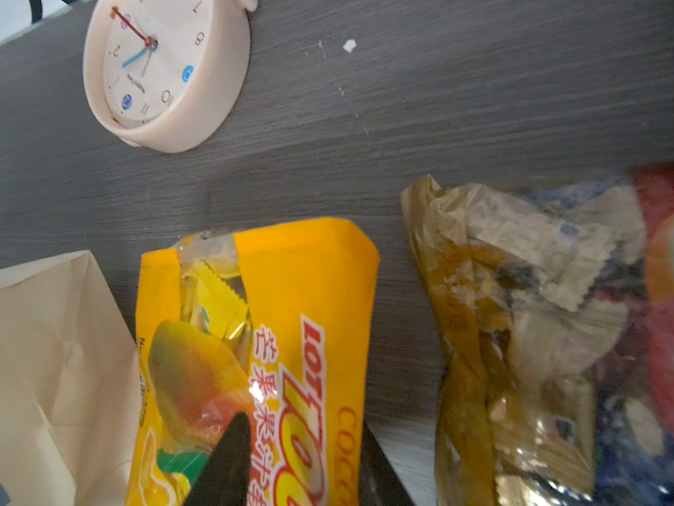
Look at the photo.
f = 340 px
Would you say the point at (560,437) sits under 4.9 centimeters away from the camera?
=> no
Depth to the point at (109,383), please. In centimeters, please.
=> 21.2 centimeters or so.
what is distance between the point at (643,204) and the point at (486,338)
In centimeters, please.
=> Best guess: 6.0 centimeters.
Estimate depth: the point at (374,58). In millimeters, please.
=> It's about 188 millimeters away.
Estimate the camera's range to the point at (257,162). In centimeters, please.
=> The camera is 21.1 centimeters from the point at (257,162).
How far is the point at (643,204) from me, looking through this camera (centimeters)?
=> 11.4 centimeters from the camera.
